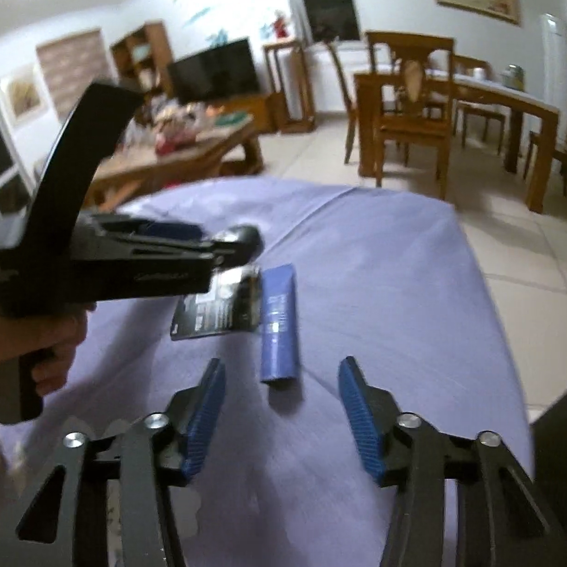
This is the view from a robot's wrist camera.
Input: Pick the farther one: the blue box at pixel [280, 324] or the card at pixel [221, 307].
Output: the card
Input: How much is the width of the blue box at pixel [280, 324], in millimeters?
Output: 24 millimeters
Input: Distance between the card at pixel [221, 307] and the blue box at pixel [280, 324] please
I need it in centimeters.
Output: 5.3 centimeters
